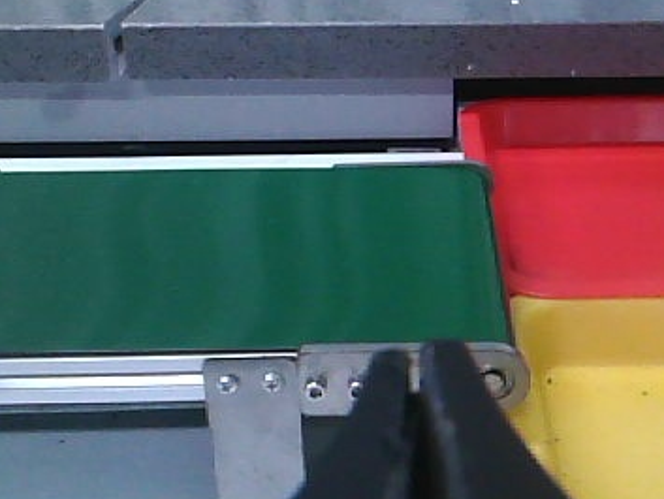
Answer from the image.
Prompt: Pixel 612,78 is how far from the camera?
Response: Around 59.5 centimeters.

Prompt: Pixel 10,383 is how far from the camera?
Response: Around 34.5 centimeters.

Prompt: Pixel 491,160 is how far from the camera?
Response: Around 59.3 centimeters.

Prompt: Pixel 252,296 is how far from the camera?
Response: Around 36.6 centimeters.

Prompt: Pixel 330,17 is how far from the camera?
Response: Around 61.0 centimeters.

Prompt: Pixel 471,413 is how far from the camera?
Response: Around 9.5 centimeters.

